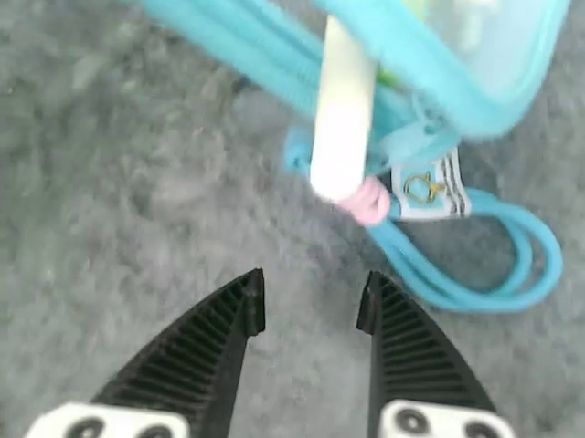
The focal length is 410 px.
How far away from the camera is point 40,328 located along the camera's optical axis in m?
0.16

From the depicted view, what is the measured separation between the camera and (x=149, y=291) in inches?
6.26

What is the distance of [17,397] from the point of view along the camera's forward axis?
0.530 ft

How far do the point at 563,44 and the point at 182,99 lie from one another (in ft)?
0.48

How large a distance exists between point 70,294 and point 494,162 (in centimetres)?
17.1

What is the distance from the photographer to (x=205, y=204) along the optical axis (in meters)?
0.15

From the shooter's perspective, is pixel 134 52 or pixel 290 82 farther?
pixel 134 52

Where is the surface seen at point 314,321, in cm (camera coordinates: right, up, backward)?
(0.5, -4.2, -16.8)

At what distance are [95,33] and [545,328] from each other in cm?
21.1

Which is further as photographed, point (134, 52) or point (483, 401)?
point (134, 52)

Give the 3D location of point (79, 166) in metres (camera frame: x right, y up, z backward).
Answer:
(-0.080, 0.019, -0.148)

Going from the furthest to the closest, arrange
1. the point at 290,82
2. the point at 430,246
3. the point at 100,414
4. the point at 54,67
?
the point at 430,246 > the point at 54,67 > the point at 290,82 > the point at 100,414

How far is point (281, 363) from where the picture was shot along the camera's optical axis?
0.17 m

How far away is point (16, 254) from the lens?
152 millimetres

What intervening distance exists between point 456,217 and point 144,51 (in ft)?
0.43

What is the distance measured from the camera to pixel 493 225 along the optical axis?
16.8cm

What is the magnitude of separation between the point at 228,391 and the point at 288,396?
83 mm

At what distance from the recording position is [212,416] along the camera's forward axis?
3.26 inches

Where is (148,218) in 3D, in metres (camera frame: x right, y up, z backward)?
(-0.057, 0.000, -0.154)

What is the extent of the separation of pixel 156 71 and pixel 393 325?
4.54 inches

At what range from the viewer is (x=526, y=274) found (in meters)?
0.17

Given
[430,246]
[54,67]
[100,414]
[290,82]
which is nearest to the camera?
[100,414]
